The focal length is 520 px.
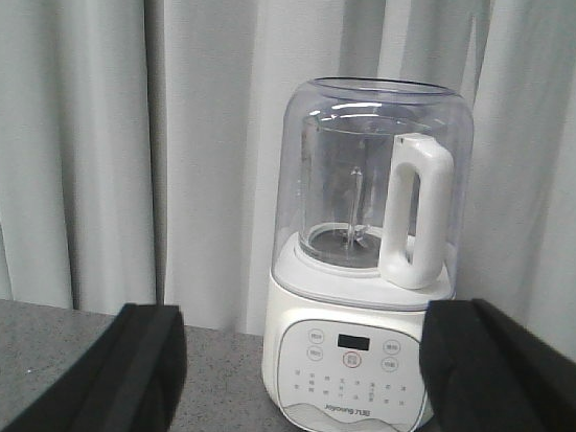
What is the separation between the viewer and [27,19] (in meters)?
0.656

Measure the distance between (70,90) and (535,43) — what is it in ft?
1.918

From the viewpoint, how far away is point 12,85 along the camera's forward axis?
0.678 meters

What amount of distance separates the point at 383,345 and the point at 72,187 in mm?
499

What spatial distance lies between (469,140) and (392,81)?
0.444 ft

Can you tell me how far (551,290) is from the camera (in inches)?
25.71

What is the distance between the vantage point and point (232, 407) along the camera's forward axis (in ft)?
1.966

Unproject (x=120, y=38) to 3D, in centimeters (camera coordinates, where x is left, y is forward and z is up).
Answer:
(20.3, 63.5, 21.7)

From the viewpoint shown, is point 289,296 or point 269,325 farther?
point 269,325

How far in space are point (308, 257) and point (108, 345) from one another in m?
0.466

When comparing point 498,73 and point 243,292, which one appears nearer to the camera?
point 498,73

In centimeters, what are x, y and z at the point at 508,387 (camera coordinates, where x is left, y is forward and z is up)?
(-3.5, 8.2, -2.7)

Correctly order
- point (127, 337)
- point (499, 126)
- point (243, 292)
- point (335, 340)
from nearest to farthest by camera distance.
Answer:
point (127, 337), point (335, 340), point (499, 126), point (243, 292)

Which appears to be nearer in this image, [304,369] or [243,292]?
[304,369]

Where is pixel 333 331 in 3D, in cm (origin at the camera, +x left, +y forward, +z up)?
(-4.4, 49.7, -11.0)

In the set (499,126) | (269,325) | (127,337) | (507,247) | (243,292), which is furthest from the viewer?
(243,292)

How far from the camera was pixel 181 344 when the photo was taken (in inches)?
4.24

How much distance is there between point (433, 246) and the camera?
48.6 cm

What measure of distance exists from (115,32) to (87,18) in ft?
0.165

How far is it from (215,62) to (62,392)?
1.962 ft

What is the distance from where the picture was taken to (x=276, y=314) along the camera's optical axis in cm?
53.3

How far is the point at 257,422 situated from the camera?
22.80 inches

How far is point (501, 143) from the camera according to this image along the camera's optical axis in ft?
1.972
